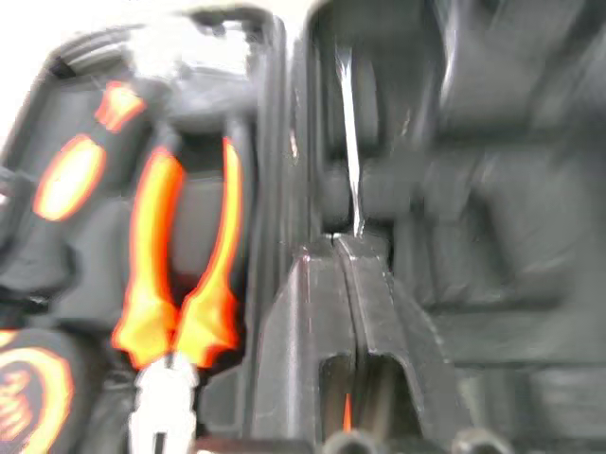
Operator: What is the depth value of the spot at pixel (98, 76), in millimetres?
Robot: 205
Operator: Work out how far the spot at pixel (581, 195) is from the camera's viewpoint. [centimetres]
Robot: 13.9
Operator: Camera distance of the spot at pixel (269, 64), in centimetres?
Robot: 18.3
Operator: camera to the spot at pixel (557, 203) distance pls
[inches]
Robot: 5.4
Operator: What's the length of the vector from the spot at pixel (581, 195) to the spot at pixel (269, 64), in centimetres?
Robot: 14.6
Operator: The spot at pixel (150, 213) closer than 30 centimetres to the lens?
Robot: yes
